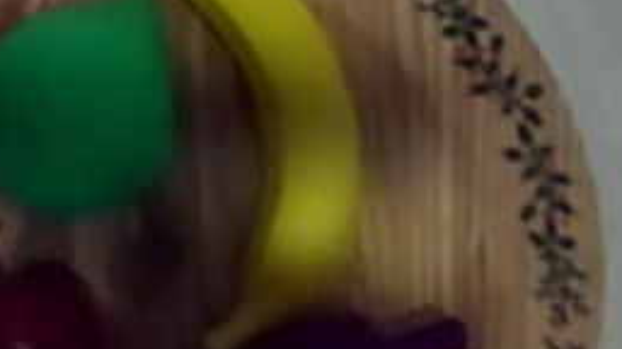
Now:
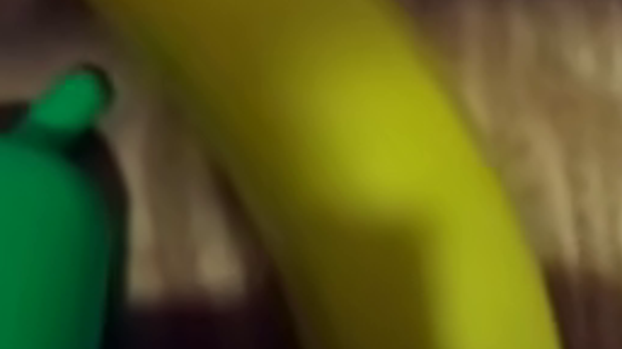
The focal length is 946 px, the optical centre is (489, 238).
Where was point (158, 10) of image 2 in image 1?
out of view
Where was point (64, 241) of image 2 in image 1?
[155, 29]
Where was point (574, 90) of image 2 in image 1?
[346, 23]
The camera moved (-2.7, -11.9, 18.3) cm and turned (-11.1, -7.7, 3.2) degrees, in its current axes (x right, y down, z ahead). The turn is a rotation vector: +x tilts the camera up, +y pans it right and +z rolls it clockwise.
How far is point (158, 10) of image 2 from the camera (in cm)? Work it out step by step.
Match in image 1: out of view, so can't triangulate
Depth by eye ≈ 10.7 cm
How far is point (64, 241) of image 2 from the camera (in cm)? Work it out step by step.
Match in image 1: (155, 29)
Lens distortion: too large to triangulate
Depth by eye ≈ 10.1 cm
